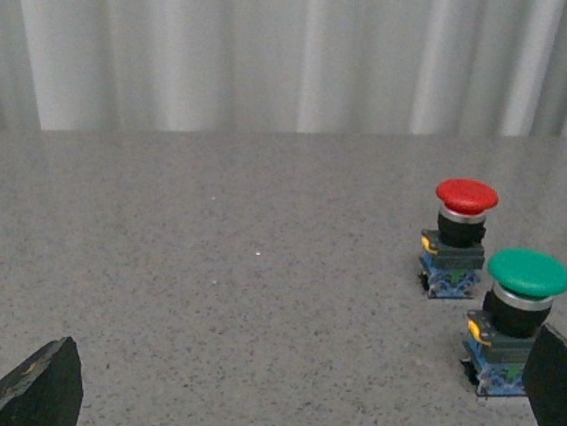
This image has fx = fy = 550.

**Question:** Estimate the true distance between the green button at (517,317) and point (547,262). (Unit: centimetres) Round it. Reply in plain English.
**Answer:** distance from the green button at (517,317) to point (547,262) is roughly 3cm

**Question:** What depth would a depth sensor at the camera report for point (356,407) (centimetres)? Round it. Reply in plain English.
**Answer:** The depth of point (356,407) is 29cm.

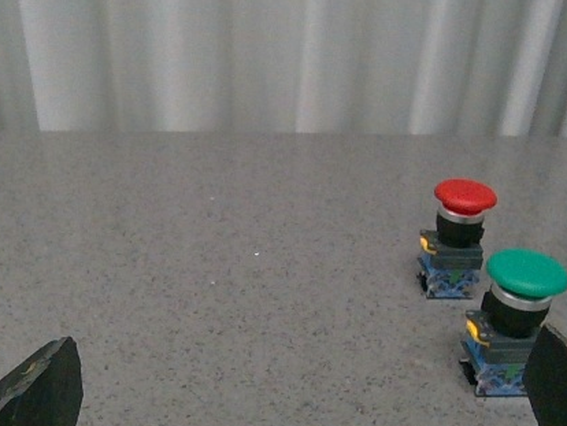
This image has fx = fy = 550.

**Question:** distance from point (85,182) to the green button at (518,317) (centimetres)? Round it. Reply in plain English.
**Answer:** The green button at (518,317) lies at a distance from point (85,182) of about 41cm.

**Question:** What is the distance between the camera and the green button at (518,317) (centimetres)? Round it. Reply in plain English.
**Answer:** The green button at (518,317) is at a depth of 28cm.

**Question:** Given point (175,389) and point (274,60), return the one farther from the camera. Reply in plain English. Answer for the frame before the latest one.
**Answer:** Between point (175,389) and point (274,60), the more distant from the lens is point (274,60).

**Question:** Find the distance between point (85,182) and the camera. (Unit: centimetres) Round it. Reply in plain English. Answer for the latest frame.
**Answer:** Point (85,182) lies at roughly 53cm from the camera.

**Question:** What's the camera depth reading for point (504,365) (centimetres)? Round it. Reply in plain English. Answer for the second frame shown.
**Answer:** The estimated depth of point (504,365) from the camera is 29cm.

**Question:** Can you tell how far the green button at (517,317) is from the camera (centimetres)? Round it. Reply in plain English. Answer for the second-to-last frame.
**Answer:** From the lens, the green button at (517,317) is about 28cm away.

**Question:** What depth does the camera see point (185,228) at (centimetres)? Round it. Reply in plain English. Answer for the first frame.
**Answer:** The camera's distance to point (185,228) comes out to 45cm.

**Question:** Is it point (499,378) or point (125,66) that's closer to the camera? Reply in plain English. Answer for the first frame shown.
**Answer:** Weighing point (499,378) against point (125,66) for camera distance, the nearer is point (499,378).

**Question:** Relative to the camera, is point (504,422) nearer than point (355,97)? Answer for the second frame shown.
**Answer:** Yes.

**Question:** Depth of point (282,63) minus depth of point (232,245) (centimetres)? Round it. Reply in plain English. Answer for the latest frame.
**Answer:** Along the depth axis, point (282,63) lies beyond point (232,245) by 22cm.

